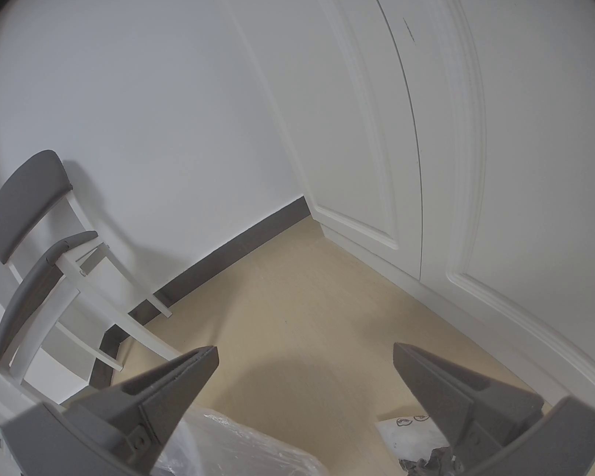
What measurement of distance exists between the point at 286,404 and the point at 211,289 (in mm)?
522

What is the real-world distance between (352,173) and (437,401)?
1.078ft

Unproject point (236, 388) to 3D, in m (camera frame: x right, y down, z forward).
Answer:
(-0.141, 0.334, 0.341)

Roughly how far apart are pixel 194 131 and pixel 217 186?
0.682ft

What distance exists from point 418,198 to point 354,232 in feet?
0.715

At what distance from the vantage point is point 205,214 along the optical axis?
67.3cm

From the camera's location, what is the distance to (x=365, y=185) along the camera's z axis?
0.309 metres

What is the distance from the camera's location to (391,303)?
37.9 cm

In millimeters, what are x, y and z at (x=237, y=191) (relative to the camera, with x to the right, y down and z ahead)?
(-225, -176, 699)

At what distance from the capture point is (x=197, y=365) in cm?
6.7

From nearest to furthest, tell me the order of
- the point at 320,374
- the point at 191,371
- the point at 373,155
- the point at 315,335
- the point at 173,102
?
the point at 191,371 → the point at 373,155 → the point at 320,374 → the point at 315,335 → the point at 173,102

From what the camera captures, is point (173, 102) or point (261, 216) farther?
point (261, 216)

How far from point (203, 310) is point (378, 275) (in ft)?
1.916

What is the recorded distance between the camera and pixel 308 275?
557 millimetres

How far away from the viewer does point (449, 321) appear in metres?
0.282

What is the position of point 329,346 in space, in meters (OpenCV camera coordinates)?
(0.066, 0.225, 0.359)

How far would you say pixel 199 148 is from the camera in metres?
0.587

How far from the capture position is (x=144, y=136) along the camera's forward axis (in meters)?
0.488

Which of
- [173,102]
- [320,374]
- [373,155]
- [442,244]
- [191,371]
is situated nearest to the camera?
[191,371]

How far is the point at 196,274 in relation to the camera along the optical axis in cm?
72.1

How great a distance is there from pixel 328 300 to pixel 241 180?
0.523m

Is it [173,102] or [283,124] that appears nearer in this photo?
[283,124]
